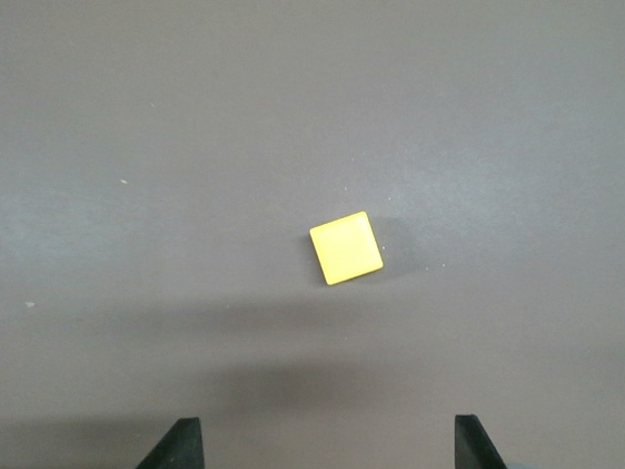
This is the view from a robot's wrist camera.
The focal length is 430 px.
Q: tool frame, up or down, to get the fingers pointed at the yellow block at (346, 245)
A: up
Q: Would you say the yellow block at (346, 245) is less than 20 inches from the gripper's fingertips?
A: yep
